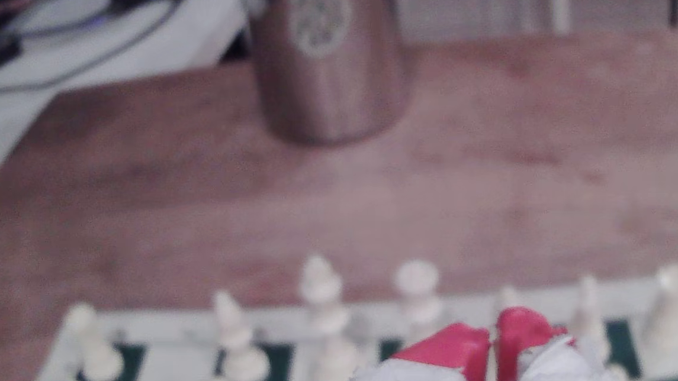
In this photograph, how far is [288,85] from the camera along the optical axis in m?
0.421

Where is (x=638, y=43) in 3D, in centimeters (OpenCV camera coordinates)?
(20.8, -10.5, 47.3)

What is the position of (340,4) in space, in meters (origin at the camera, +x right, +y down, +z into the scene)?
(-0.001, -0.103, 0.394)

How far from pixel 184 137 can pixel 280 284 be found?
0.551 feet

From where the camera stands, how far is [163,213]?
0.402 m

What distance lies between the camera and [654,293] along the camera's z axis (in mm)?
287

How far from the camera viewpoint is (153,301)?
1.124 ft

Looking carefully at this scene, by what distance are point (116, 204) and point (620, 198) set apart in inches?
11.12

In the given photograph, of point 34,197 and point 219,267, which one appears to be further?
point 34,197

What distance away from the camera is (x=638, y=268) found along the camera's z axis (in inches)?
11.93

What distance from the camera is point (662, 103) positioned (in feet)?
1.340

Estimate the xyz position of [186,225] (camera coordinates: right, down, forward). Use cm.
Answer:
(-8.3, 1.9, 38.7)

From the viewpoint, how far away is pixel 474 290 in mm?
312

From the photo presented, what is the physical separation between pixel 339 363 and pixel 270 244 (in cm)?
9.7

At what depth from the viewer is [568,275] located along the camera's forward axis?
0.309 meters

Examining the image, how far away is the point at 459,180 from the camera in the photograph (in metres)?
0.380

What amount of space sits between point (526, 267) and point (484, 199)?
56 millimetres

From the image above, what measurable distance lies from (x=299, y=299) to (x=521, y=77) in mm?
223

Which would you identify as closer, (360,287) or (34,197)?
(360,287)

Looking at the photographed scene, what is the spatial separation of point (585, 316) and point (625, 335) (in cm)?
2.0

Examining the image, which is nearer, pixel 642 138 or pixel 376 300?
pixel 376 300
